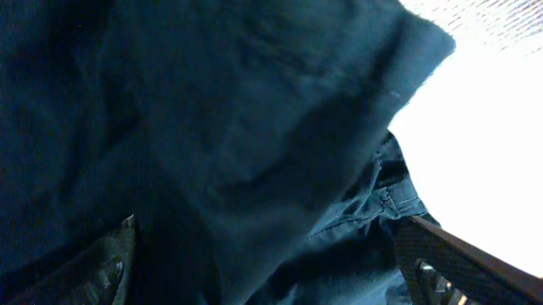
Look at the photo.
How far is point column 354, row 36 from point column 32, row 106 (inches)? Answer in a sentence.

A straight line from point column 354, row 36 to point column 32, row 106 would be 5.2 inches long.

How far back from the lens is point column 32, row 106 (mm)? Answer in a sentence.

The distance between the lens and point column 32, row 106 is 103 millimeters.

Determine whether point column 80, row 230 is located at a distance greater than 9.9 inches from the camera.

no

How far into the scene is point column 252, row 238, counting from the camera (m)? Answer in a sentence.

Looking through the camera, point column 252, row 238 is about 0.121 meters away.

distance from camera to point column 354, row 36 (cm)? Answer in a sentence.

The camera is separated from point column 354, row 36 by 11.8 centimeters.

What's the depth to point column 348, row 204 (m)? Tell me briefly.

The depth of point column 348, row 204 is 0.135 meters.

